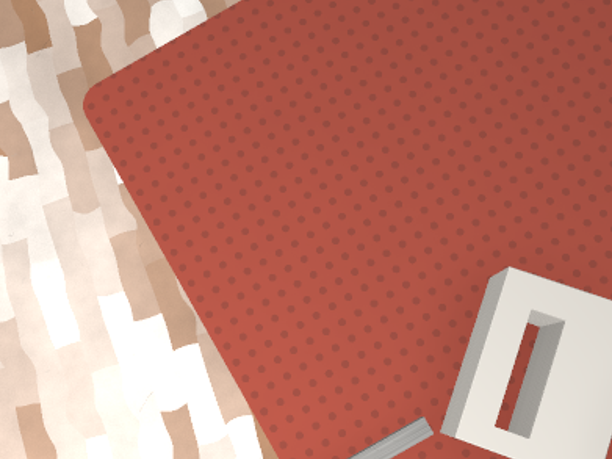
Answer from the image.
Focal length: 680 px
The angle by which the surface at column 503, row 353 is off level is 0 degrees.
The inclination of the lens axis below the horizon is 77 degrees.
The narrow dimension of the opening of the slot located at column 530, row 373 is 2 centimeters.
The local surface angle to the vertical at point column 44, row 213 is 90 degrees.
